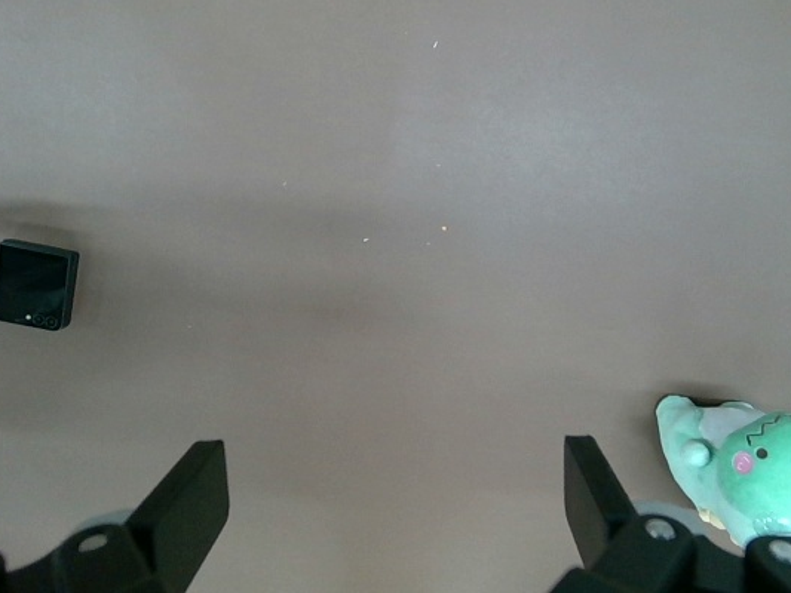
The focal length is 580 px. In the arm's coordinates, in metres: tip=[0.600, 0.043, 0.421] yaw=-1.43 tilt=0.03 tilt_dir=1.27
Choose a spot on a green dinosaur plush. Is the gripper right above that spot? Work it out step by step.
Green dinosaur plush: at (765, 467)
Going straight down, the gripper lands at: (430, 254)
Gap right in the image ≈ 0.265 m
Gap up in the image ≈ -0.152 m
Image right, in the arm's axes = (cos(yaw), sin(yaw)) = (cos(-1.43), sin(-1.43)) = (0.140, -0.990)
Image up, in the arm's axes = (-sin(yaw), cos(yaw)) = (0.990, 0.140)
Move = gap right * image right + gap up * image up = 0.265 * (0.140, -0.990) + (-0.152) * (0.990, 0.140) = (-0.113, -0.284) m
Target = tip + move = (0.600, 0.043) + (-0.113, -0.284) = (0.487, -0.241) m
Length of the move = sqrt((-0.113)^2 + (-0.284)^2) = 0.306 m
Lined up (within 0.02 m)? 0.306 >= 0.02, so no
